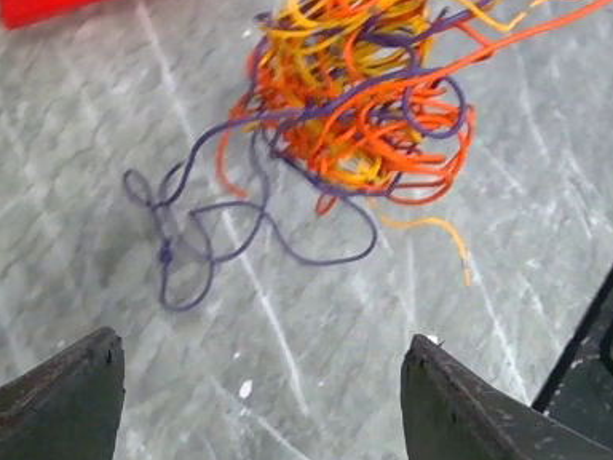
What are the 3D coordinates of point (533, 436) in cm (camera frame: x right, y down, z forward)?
(2.9, 2.7, 8.8)

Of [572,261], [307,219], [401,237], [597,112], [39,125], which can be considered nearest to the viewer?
[39,125]

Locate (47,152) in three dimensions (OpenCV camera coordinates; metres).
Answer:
(-0.107, -0.032, 0.283)

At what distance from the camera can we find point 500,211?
0.401 meters

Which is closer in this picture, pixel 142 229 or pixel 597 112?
pixel 142 229

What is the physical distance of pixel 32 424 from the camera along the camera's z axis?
0.094 m

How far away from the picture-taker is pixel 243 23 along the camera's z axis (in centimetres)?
34.4

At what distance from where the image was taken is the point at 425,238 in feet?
1.215

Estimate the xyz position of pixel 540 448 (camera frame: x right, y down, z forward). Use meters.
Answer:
(0.029, 0.027, 0.084)

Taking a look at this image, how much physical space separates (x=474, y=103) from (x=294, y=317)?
0.585 feet

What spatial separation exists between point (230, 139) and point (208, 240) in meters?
0.051

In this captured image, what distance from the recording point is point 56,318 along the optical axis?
27.1cm

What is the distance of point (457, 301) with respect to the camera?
0.372 metres

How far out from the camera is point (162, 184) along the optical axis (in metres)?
0.305

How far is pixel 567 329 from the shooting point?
0.408 meters

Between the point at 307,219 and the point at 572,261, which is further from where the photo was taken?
the point at 572,261

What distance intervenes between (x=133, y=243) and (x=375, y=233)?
0.126m

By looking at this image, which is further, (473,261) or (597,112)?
(597,112)

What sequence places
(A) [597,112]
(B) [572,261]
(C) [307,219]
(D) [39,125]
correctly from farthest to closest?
1. (A) [597,112]
2. (B) [572,261]
3. (C) [307,219]
4. (D) [39,125]

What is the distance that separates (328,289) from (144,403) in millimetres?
103

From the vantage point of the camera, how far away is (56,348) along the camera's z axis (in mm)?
268

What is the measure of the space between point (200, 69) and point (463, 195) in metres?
0.162

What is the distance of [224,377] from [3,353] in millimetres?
91
